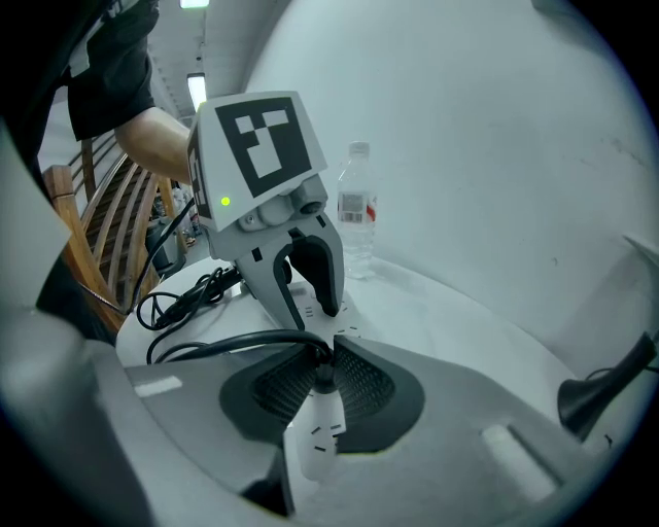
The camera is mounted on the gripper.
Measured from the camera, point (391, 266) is 13in away.
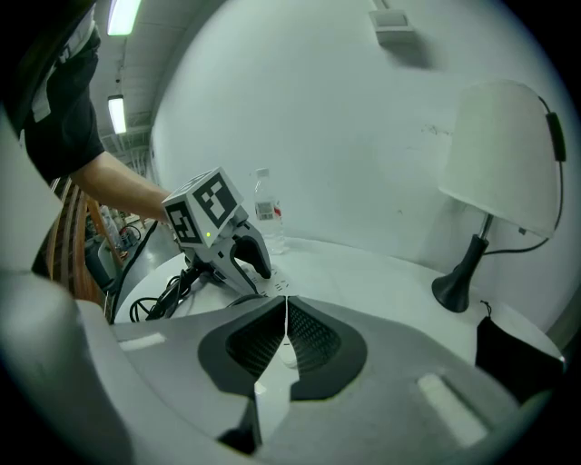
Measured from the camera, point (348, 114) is 10in away.
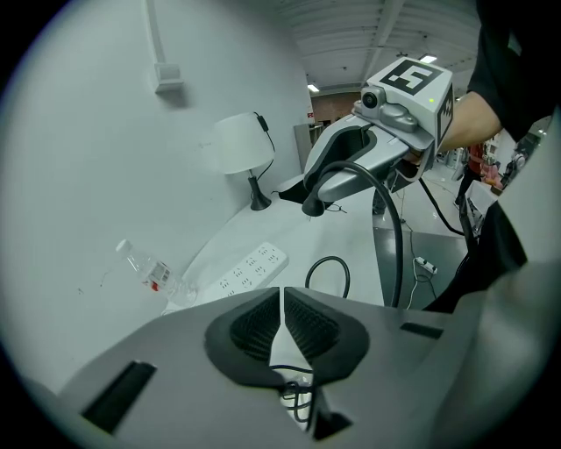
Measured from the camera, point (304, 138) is 41in away.
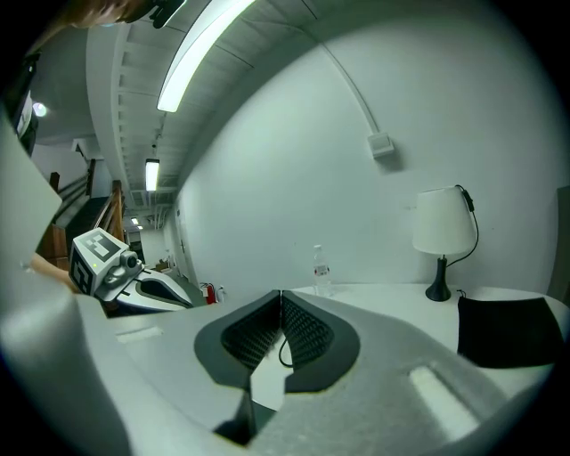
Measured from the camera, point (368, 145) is 18in away.
